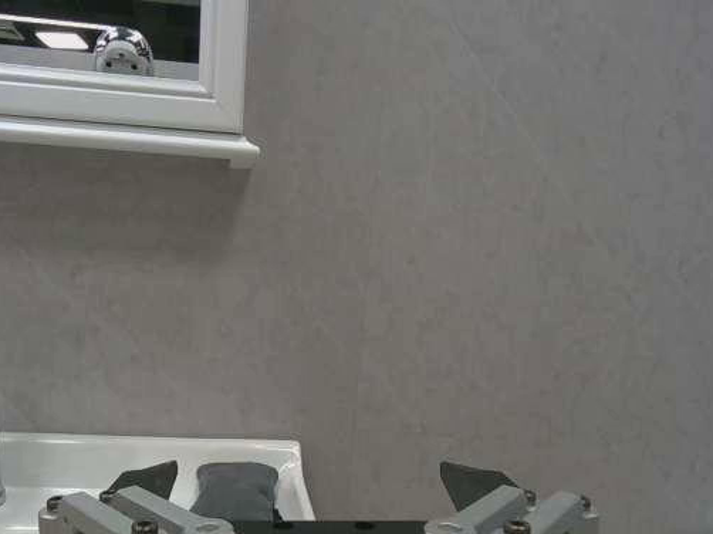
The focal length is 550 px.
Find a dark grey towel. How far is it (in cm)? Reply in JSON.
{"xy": [235, 490], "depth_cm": 65.1}
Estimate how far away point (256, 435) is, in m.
0.766
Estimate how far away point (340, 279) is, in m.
0.732
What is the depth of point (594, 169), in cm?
73.8
